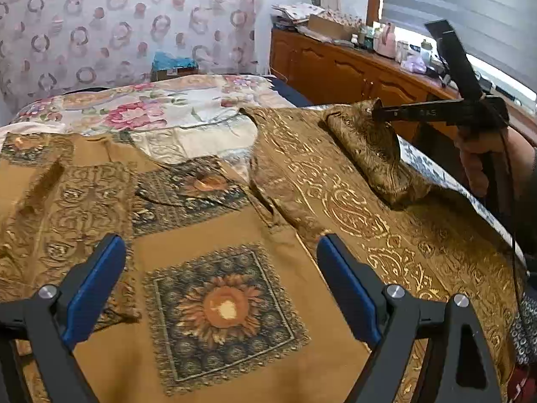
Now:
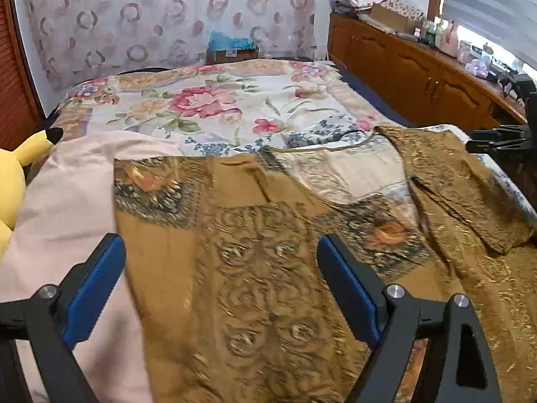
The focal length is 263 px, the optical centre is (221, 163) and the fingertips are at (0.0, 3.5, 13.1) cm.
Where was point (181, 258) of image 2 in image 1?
[22, 180]
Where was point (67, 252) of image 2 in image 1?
out of view
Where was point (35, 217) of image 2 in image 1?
out of view
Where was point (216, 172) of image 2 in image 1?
[77, 144]
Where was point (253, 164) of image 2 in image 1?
[107, 138]
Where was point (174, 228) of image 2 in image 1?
[27, 167]
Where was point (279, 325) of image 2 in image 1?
[86, 243]
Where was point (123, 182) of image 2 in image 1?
[7, 143]
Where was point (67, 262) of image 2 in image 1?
out of view
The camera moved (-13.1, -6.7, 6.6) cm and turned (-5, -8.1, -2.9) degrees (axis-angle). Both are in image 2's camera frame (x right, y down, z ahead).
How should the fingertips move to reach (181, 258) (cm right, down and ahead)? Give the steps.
In image 1: (22, 180)
Lens distortion: significant, but it mostly cancels in the depth
With the camera's turn undone = (22, 180) rotated by (5, 8.1, 2.9) degrees = (75, 148)
Parallax in y = 148 − 258 = -110 px
Pixels from centre = 148 − 163 = -15 px
Depth = (focal length × move down − pixels from centre × move ahead) ÷ parallax = (263 × (-6.7) − (-15) × 6.6) ÷ (-110) = (-1762.1 − (-99)) ÷ (-110) = -1663.1 ÷ (-110) = 15.1 cm
Right of the camera ≈ -2.4 cm
Down from the camera ≈ 5.7 cm
From the fingertips = (right, down, depth) − fingertips = (-2.4, 5.7, 15.1) − (0.0, 3.5, 13.1) = (-2.4, 2.2, 2.0) cm
If I closed now, would that point be between the fingertips? no
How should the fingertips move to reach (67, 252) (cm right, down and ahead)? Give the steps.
In image 1: out of view, so can't triangulate
Estimated depth ≈ 16.6 cm
Right of the camera ≈ -11.6 cm
Down from the camera ≈ 6.7 cm
From the fingertips = (right, down, depth) − fingertips = (-11.6, 6.7, 16.6) − (0.0, 3.5, 13.1) = (-11.6, 3.2, 3.5) cm
If I closed now, would that point be between the fingertips? no
